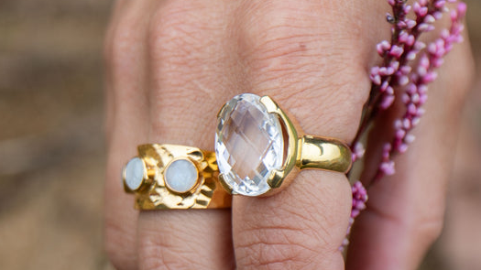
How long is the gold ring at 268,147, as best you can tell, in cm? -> Approx. 2.4cm.
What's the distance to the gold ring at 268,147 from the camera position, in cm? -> Approx. 21.4cm.
